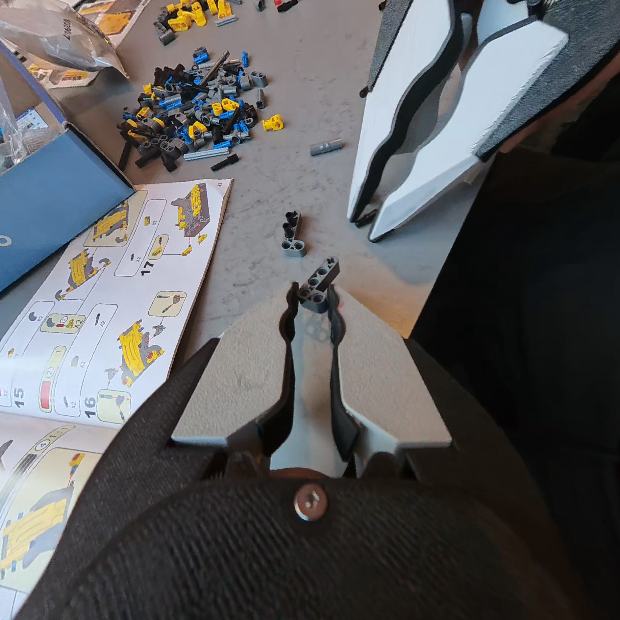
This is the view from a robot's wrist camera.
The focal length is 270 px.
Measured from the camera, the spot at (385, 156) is 15.0cm away.
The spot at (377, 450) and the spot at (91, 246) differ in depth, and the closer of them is the spot at (377, 450).
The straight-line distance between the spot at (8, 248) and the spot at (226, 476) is 24.9cm.
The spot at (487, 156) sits 11.7cm from the camera.
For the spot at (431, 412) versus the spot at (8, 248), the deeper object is the spot at (8, 248).
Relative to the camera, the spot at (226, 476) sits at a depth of 5.7cm.
